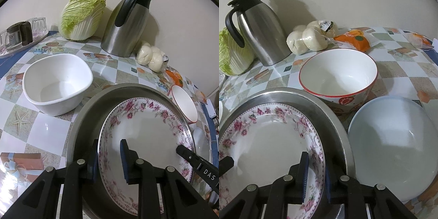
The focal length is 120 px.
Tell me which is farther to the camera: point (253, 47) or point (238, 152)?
point (253, 47)

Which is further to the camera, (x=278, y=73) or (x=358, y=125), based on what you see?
(x=278, y=73)

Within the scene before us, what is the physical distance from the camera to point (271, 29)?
0.264 metres

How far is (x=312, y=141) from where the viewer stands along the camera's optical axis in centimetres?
12.2

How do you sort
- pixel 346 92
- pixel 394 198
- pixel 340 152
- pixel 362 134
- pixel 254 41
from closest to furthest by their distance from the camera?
pixel 394 198, pixel 340 152, pixel 362 134, pixel 346 92, pixel 254 41

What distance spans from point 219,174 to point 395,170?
24.3cm

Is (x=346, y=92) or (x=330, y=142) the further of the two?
(x=346, y=92)

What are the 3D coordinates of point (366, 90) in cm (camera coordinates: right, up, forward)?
(4.4, 2.2, 13.4)

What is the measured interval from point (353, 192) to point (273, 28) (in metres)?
0.400

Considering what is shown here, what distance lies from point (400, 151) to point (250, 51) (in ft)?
1.739

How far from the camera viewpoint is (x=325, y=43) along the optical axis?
295 millimetres

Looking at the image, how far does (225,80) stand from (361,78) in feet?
1.925

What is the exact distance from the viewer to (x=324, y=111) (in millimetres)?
128

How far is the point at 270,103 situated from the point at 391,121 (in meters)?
0.165

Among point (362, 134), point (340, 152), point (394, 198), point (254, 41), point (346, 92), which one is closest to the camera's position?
point (394, 198)

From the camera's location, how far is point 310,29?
26.8cm

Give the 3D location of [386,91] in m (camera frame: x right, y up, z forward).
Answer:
(0.107, 0.035, 0.198)

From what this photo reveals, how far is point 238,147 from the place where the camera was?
14.6 cm

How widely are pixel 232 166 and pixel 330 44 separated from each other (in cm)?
37.1

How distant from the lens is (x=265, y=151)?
0.142 metres

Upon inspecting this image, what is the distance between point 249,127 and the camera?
15.7cm

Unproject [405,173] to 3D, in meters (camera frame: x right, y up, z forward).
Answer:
(0.110, -0.082, 0.121)

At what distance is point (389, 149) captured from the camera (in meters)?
0.141
